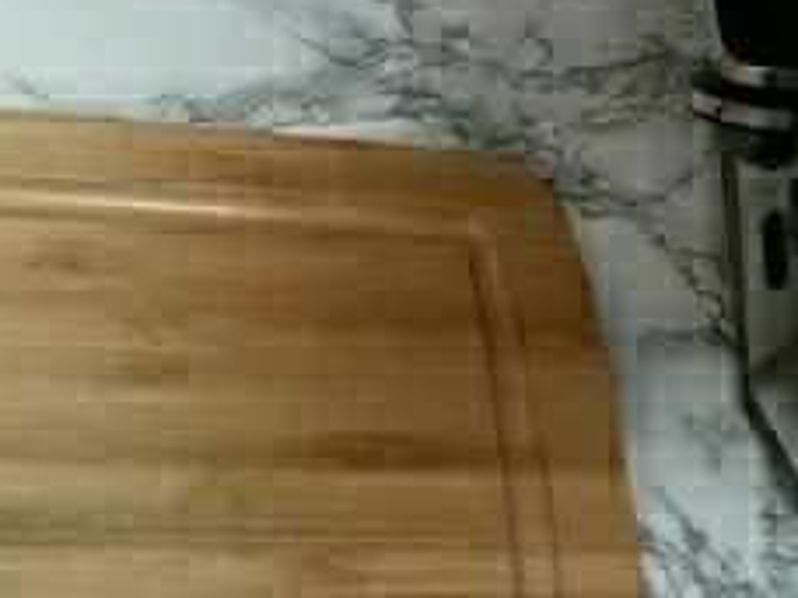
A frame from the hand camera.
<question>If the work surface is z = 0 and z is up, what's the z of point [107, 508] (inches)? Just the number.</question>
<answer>0.8</answer>
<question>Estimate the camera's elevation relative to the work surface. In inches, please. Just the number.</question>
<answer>9.2</answer>
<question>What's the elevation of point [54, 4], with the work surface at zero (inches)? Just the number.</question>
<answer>0.0</answer>
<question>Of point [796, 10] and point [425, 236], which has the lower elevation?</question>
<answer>point [425, 236]</answer>
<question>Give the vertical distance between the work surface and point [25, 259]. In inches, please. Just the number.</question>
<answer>0.8</answer>
